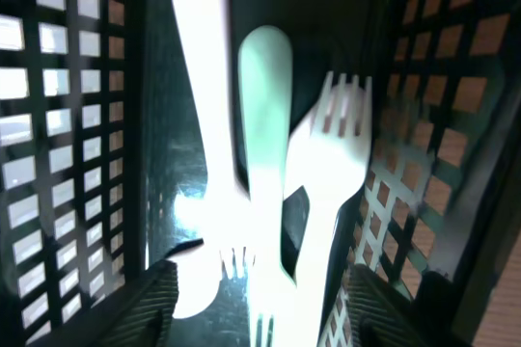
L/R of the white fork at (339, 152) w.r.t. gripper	Right.
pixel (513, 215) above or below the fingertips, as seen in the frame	Above.
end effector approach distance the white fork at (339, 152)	5 cm.
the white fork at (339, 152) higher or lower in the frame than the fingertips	Higher.
